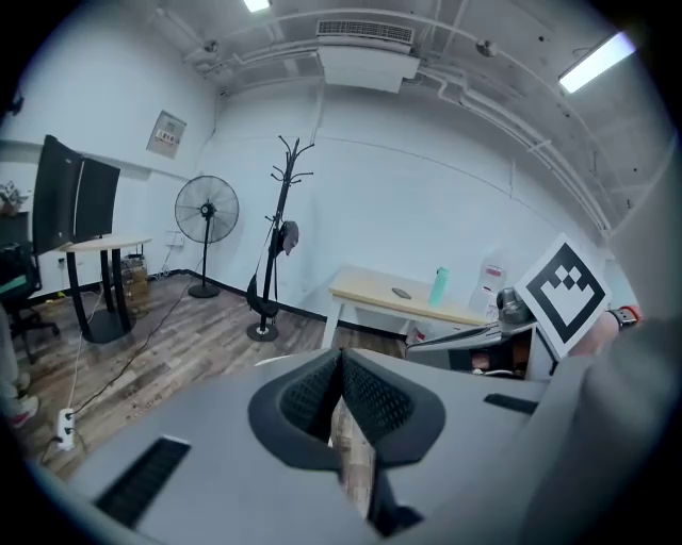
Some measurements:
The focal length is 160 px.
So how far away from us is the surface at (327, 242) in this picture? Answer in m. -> about 2.091 m
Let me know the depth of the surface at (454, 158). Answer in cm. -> about 177.0 cm
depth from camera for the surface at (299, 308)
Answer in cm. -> about 223.3 cm
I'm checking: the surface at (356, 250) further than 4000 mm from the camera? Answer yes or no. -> no
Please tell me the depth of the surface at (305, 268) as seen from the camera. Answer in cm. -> about 216.1 cm
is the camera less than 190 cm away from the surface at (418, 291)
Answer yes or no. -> yes
